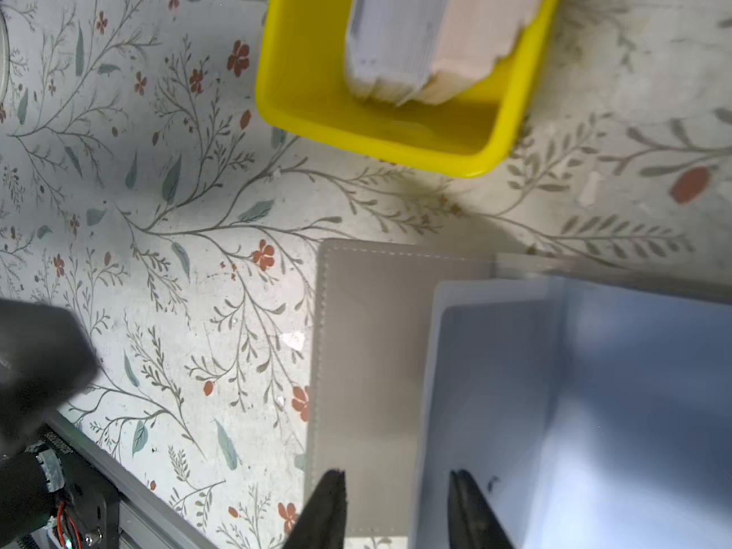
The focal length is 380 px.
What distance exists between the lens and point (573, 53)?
0.382 feet

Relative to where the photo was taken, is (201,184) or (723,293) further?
(201,184)

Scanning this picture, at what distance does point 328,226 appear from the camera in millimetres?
178

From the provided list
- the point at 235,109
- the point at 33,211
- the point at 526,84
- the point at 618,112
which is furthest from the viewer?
the point at 33,211

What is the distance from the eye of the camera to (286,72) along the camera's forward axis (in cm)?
13.9

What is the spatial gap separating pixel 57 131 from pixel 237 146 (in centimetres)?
21.8

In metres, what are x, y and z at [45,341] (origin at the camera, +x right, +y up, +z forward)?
(-0.058, -0.012, 0.075)

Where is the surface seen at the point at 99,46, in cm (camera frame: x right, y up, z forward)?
(-18.2, 14.8, 27.9)

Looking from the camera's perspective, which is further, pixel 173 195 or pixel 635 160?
pixel 173 195

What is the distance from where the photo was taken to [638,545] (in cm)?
11.0

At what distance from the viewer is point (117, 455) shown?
311 millimetres

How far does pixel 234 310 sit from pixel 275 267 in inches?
1.60

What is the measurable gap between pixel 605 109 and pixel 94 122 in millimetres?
327

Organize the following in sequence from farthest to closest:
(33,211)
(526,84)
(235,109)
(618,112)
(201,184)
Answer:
1. (33,211)
2. (201,184)
3. (235,109)
4. (618,112)
5. (526,84)

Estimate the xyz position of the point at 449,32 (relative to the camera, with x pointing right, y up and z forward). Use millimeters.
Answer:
(22, 57, 95)

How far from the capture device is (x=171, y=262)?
0.25m

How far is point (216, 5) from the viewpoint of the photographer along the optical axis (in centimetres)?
21.0

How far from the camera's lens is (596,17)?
0.368ft

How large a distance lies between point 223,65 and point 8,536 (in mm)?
380

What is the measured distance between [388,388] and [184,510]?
0.707 feet

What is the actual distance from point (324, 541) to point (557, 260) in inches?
3.99

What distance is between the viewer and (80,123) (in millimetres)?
303
